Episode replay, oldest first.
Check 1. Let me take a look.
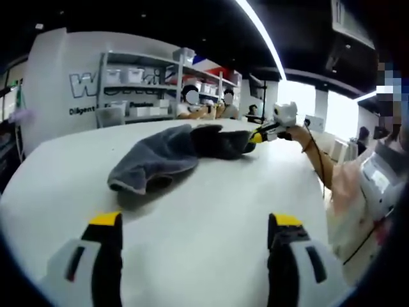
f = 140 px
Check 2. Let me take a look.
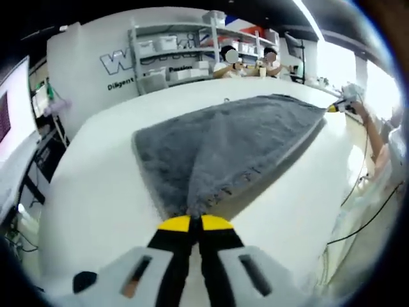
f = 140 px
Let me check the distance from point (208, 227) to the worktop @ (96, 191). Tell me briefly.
I get 0.7 feet.
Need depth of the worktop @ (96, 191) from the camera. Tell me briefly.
I'd say 0.6 feet.
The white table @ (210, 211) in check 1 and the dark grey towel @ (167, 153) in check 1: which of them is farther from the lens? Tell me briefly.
It's the dark grey towel.
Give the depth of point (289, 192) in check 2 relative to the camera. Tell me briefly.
Depth: 0.5 feet.
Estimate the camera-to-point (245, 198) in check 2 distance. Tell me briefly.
Looks like 0.5 feet.
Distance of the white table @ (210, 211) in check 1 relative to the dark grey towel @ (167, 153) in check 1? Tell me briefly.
Roughly 0.6 feet.
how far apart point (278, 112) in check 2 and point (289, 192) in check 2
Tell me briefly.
They're about 0.8 feet apart.
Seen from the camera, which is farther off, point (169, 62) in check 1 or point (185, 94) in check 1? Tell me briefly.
The farther one is point (169, 62) in check 1.
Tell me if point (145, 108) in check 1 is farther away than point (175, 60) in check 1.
no
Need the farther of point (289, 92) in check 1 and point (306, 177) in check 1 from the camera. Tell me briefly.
It's point (289, 92) in check 1.
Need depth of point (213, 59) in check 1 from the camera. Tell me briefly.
It's 12.4 feet away.
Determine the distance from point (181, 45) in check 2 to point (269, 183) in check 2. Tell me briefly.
Somewhere around 10.2 feet.
